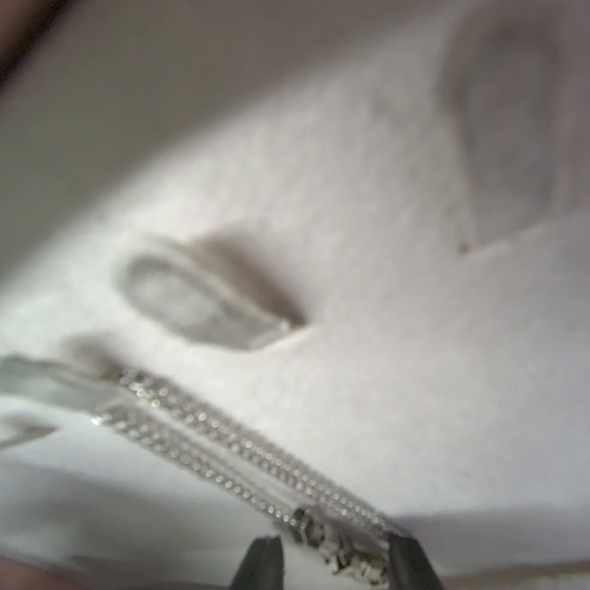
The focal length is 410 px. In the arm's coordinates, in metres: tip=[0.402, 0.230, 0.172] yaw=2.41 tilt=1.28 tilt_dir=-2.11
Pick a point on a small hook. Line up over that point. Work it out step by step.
Small hook: pixel (28, 380)
Spot straight below the gripper: (333, 554)
Gap right in the picture: about -0.017 m
Gap up in the picture: about 0.010 m
Picture right, in the arm's axes = (cos(yaw), sin(yaw)) = (cos(2.41), sin(2.41)) = (-0.744, 0.668)
Picture up, in the arm's axes = (-sin(yaw), cos(yaw)) = (-0.668, -0.744)
Move = gap right * picture right + gap up * picture up = -0.017 * (-0.744, 0.668) + 0.010 * (-0.668, -0.744) = (0.006, -0.019) m
New position = tip + move = (0.402, 0.230) + (0.006, -0.019) = (0.408, 0.211) m
Length of the move = sqrt(0.006^2 + (-0.019)^2) = 0.01992 m
Lined up before moving (within 0.02 m)? 0.01992 < 0.02, so yes
